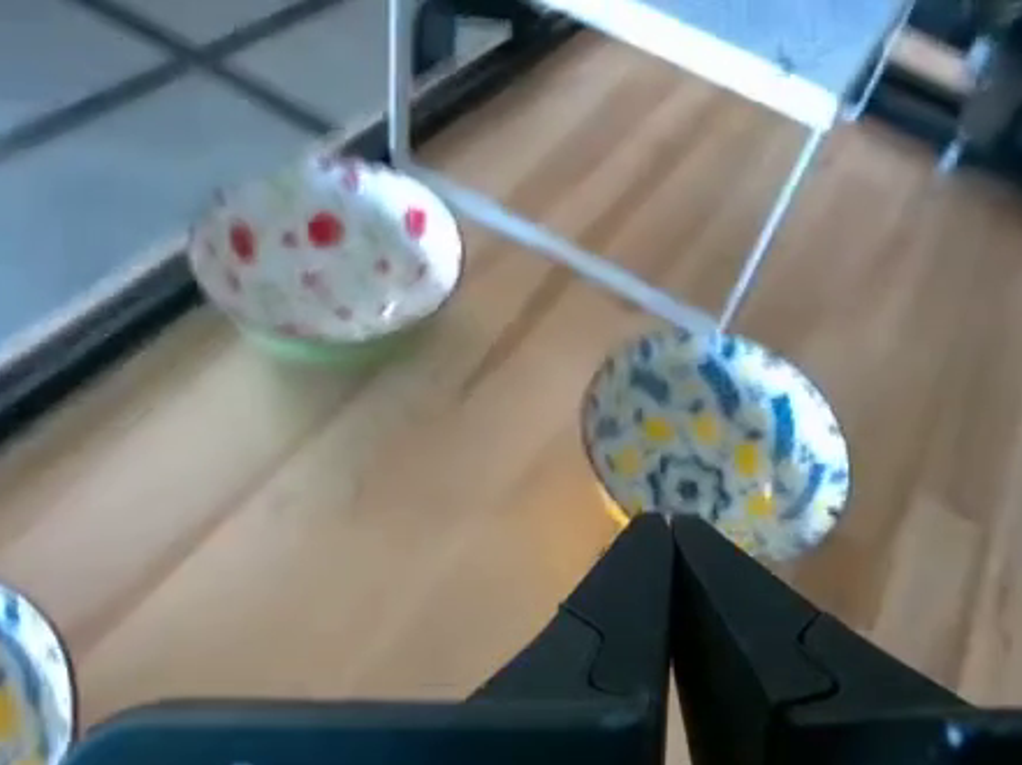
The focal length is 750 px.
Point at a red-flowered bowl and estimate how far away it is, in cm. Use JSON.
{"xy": [323, 246], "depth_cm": 38.8}
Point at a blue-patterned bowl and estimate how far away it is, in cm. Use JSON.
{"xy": [714, 443], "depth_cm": 37.3}
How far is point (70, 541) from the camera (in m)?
0.30
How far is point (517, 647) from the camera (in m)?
0.31
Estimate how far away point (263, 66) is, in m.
1.90
